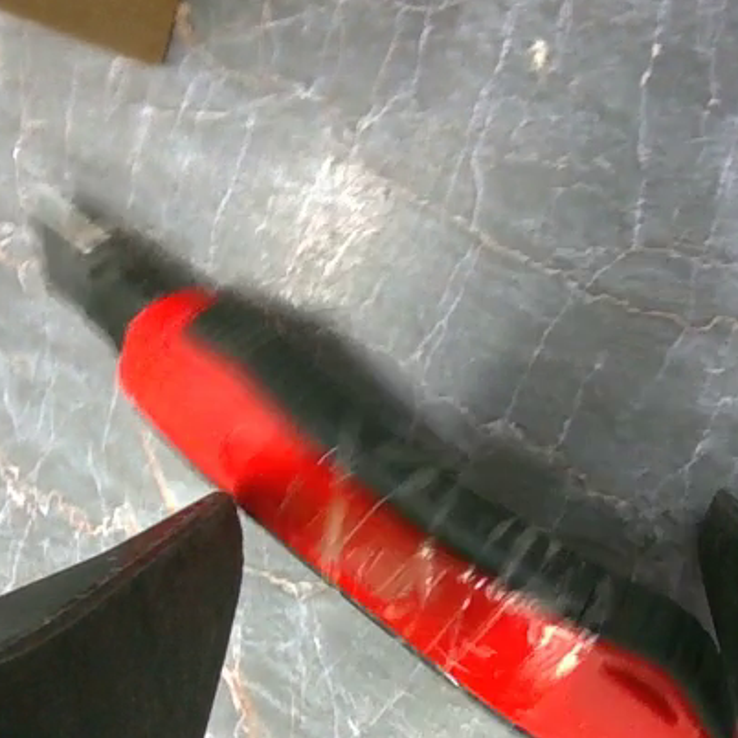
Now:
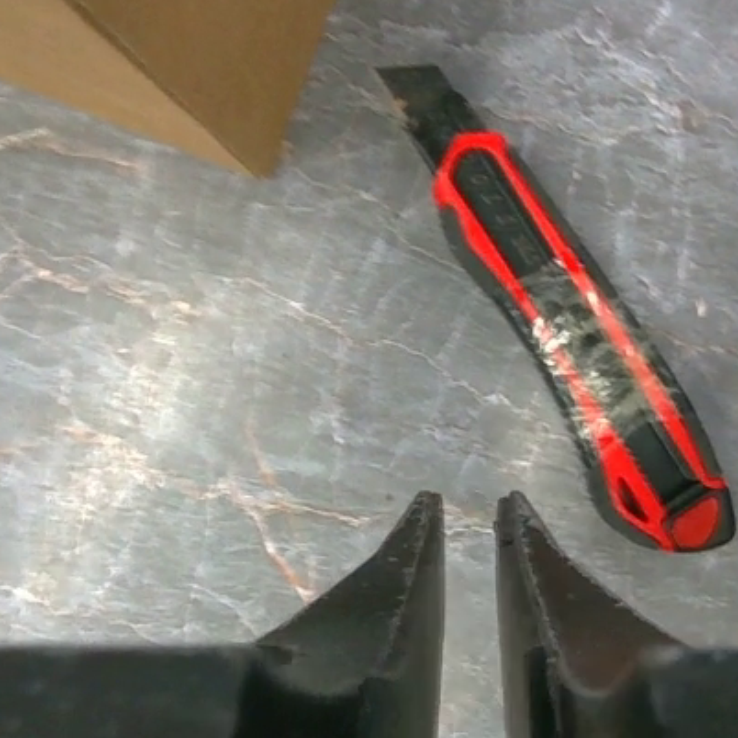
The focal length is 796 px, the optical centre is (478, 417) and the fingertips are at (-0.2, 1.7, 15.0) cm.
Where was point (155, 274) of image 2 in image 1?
[17, 215]
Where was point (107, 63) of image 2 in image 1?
out of view
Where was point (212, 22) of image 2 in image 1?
out of view
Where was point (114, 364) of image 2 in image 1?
out of view
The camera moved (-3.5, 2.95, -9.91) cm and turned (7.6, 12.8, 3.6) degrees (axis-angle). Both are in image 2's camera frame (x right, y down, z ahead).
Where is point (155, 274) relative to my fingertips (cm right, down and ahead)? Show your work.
Same point in image 1: (17, 215)
Lens distortion: small
With the camera's turn undone = (17, 215) rotated by (-7.6, -12.8, -3.6) degrees = (-256, 338)
Parallax in x = -256 - 155 = -411 px
Pixels from centre = -256 - 478 = -734 px
Depth = (focal length * move right - pixels from centre * move ahead) / parallax = (796 * (-3.5) - (-734) * (-9.91)) / (-411) = (-2786 - 7273.94) / (-411) = -10059.94 / (-411) = 24.5 cm
Right of the camera = (x - centre x) * depth / focal length = (155 - 478) * 24.5 / 796 = -9.9 cm
Down from the camera = (y - centre y) * depth / focal length = (274 - 417) * 24.5 / 796 = -4.4 cm
Offset = (right, down, depth) - fingertips = (-9.9, -4.4, 24.5) - (-0.2, 1.7, 15.0) = (-9.7, -6.1, 9.5) cm
Between the fingers? no
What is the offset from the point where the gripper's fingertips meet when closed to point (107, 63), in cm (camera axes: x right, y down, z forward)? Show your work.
Same point in image 1: out of view, so can't triangulate
Depth by eye: about 15.2 cm
Right of the camera = (x - centre x) * depth / focal length = (107 - 478) * 15.2 / 796 = -7.1 cm
Down from the camera = (y - centre y) * depth / focal length = (63 - 417) * 15.2 / 796 = -6.8 cm
Offset = (right, down, depth) - fingertips = (-7.1, -6.8, 15.2) - (-0.2, 1.7, 15.0) = (-6.9, -8.5, 0.2) cm
Between the fingers? no
